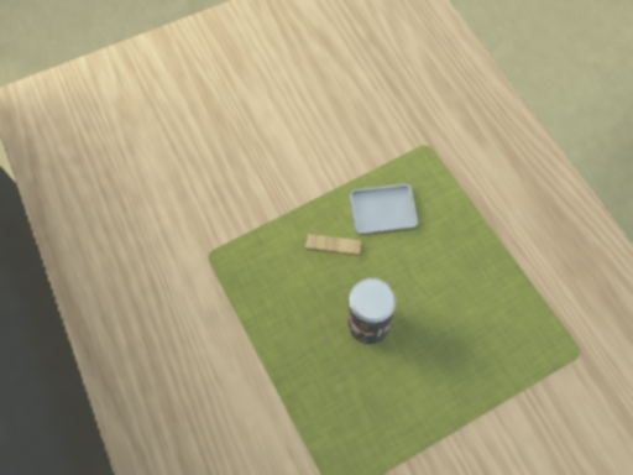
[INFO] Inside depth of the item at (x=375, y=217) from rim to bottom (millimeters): 10 millimetres
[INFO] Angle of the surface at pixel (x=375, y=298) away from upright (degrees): 90 deg
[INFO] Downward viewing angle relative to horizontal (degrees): 65 deg
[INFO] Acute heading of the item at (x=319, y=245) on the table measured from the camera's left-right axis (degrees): 8 deg
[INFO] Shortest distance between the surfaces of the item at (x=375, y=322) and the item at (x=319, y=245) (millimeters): 85 millimetres
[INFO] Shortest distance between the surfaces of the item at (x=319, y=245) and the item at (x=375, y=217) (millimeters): 13 millimetres
